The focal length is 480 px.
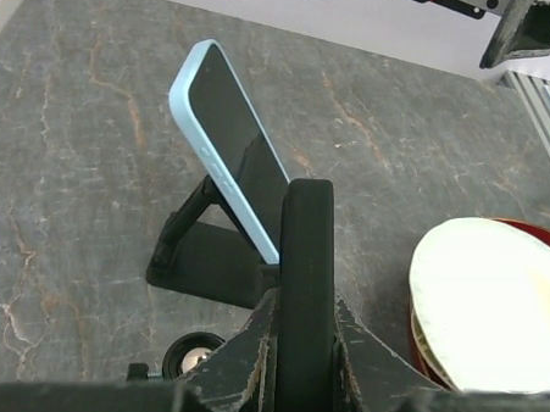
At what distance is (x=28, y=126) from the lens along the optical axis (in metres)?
0.47

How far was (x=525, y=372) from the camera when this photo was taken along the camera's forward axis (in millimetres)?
367

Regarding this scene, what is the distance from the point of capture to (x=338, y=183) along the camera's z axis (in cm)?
51.9

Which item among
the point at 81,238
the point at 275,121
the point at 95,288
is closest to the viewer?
the point at 95,288

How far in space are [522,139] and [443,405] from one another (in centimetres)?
73.5

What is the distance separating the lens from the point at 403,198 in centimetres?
52.7

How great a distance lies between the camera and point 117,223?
42.0 centimetres

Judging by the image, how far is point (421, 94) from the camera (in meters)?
0.68

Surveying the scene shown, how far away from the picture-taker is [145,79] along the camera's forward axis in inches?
21.93

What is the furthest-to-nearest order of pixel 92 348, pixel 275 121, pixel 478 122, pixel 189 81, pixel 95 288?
pixel 478 122 → pixel 275 121 → pixel 95 288 → pixel 92 348 → pixel 189 81

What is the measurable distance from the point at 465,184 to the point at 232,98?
368 mm

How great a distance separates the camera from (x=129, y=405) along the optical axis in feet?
0.11

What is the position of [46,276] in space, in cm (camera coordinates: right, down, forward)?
(-17.4, 5.4, 37.4)

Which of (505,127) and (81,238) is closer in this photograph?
(81,238)

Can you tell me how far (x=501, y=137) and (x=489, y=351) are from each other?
1.270ft

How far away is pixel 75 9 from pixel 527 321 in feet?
2.02

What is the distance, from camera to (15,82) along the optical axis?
0.51 metres

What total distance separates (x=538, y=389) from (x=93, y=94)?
0.51 metres

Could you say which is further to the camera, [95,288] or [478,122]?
[478,122]

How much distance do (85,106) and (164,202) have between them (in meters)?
0.15

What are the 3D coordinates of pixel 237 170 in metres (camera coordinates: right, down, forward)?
(-0.023, -0.022, 0.298)

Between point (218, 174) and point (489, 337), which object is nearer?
point (218, 174)

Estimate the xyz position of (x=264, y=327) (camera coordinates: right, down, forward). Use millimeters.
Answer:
(-2, 27, 104)
